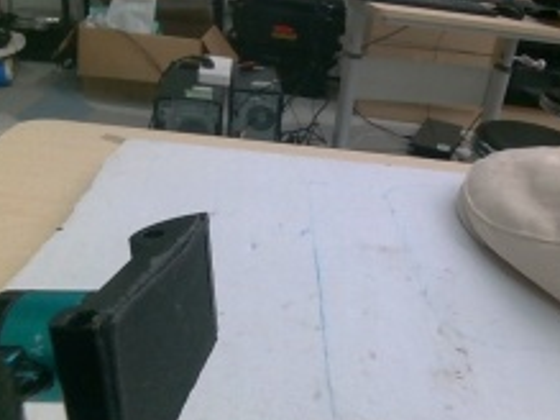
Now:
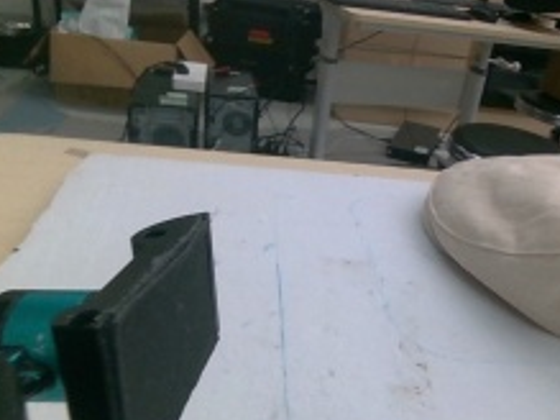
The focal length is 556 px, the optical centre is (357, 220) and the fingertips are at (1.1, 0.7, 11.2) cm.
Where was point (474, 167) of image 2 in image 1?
[510, 157]
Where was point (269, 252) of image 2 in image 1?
[306, 236]
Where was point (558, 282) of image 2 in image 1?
out of view
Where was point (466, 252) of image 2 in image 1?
[503, 240]
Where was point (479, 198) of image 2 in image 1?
[516, 187]
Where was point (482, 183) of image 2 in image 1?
[519, 172]
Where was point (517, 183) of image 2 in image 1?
[556, 172]
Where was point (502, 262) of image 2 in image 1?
[541, 250]
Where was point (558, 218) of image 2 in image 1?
out of view
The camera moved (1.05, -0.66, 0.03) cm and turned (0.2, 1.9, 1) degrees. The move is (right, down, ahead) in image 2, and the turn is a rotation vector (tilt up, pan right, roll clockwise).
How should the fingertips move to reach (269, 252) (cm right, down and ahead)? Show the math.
Match in image 1: (306, 236)
Lens distortion: small
Corrected for the turn = (306, 236) rotated by (-0.2, -1.9, -1) degrees = (288, 239)
Shift in x = 288 − 269 = 19 px
Pixels from centre = 288 − 357 = -69 px
Depth = (focal length × move right − pixels from centre × move ahead) / shift = (556 × 1.05 − (-69) × 0.03) / 19 = (583.8 − (-2.07)) / 19 = 585.87 / 19 = 30.8 cm
Right of the camera = (x − centre x) × depth / focal length = (269 − 357) × 30.8 / 556 = -4.9 cm
Down from the camera = (y − centre y) × depth / focal length = (252 − 220) × 30.8 / 556 = 1.8 cm
From the fingertips = (right, down, depth) − fingertips = (-4.9, 1.8, 30.8) − (1.1, 0.7, 11.2) = (-6.0, 1.1, 19.6) cm
Would closing now pinch that exact spot? no
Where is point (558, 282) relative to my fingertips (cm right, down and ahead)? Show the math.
Match in image 1: out of view, so can't triangulate
Depth ≈ 25.3 cm
Right of the camera = (x − centre x) × depth / focal length = (558 − 357) × 25.3 / 556 = 9.1 cm
Down from the camera = (y − centre y) × depth / focal length = (282 − 220) × 25.3 / 556 = 2.8 cm
From the fingertips = (right, down, depth) − fingertips = (9.1, 2.8, 25.3) − (1.1, 0.7, 11.2) = (8.0, 2.1, 14.1) cm
Would closing now pinch that exact spot? no
